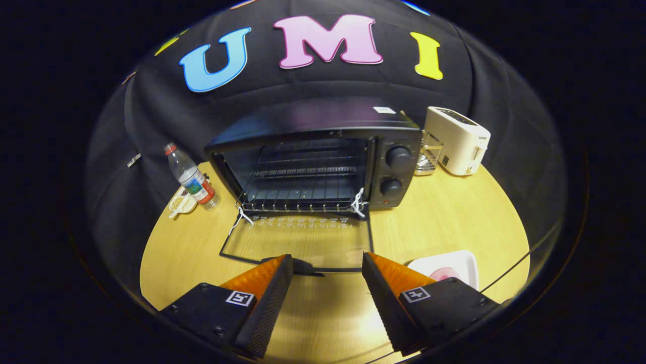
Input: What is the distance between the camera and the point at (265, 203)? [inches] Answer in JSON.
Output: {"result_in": 11.6}
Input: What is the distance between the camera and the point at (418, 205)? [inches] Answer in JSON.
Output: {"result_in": 12.4}
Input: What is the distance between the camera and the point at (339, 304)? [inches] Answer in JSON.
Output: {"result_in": 7.4}
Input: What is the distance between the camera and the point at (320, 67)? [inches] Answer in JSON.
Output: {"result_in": 15.8}
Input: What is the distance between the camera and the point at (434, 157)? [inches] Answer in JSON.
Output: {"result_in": 15.0}
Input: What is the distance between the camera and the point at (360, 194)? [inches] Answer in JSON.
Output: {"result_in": 11.0}
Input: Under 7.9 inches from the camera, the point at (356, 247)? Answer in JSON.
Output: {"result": false}
